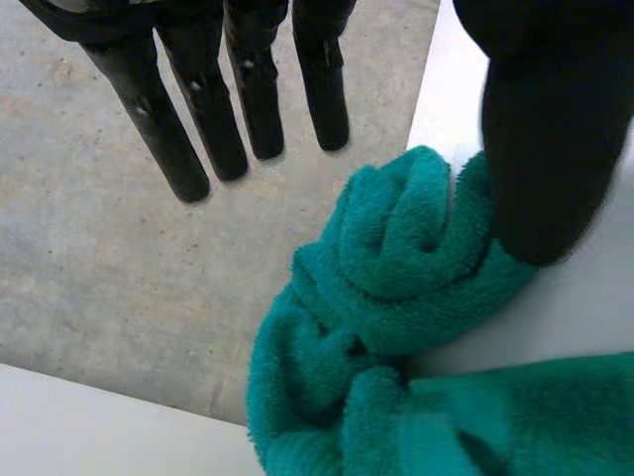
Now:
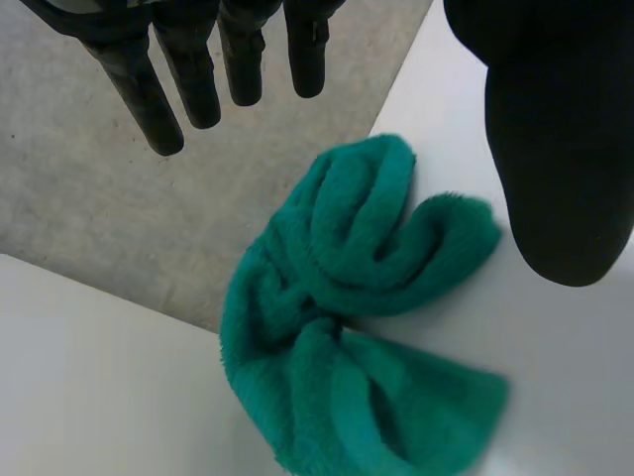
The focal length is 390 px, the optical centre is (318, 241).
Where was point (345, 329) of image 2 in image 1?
[413, 380]
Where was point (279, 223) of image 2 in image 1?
[304, 256]
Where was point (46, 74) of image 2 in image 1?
[78, 190]
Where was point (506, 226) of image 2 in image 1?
hidden
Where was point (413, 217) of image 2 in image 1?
[458, 189]
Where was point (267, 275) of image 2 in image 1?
[301, 323]
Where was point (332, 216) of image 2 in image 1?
[361, 229]
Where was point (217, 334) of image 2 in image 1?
hidden
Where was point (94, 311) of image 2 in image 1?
[129, 422]
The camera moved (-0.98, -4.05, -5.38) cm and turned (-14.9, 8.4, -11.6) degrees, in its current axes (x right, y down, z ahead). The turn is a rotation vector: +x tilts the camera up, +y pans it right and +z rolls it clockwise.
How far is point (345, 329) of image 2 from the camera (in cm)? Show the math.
Same point in image 1: (413, 380)
Lens distortion: small
With the camera's turn undone = (413, 380) rotated by (14.9, -8.4, 11.6) degrees = (333, 281)
Shift in y = 281 - 329 = -48 px
Pixels from centre = 281 - 241 = 40 px
Depth = (focal length * move down - pixels from centre * move ahead) / shift = (390 * (-4.05) - 40 * (-5.38)) / (-48) = (-1579.5 - (-215.2)) / (-48) = -1364.3 / (-48) = 28.4 cm
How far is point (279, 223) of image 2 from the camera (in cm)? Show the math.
Same point in image 1: (304, 256)
Lens distortion: small
With the camera's turn undone = (304, 256) rotated by (14.9, -8.4, 11.6) degrees = (253, 144)
Shift in y = 144 - 223 = -79 px
Pixels from centre = 144 - 241 = -97 px
Depth = (focal length * move down - pixels from centre * move ahead) / shift = (390 * (-4.05) - (-97) * (-5.38)) / (-79) = (-1579.5 - 521.86) / (-79) = -2101.36 / (-79) = 26.6 cm
